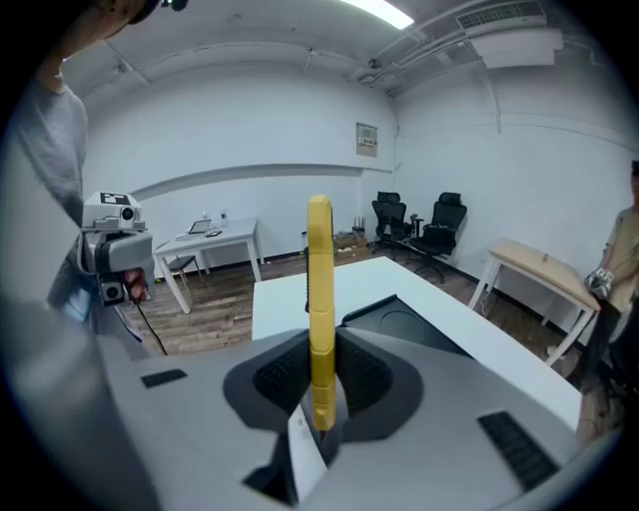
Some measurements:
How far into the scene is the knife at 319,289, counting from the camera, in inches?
3.0 in.
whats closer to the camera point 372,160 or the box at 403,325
The box at 403,325.
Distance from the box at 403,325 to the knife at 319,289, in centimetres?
23.8 cm.
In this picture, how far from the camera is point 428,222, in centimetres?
205.2 cm.
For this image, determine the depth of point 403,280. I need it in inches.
19.7 in.
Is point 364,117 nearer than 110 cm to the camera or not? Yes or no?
No.
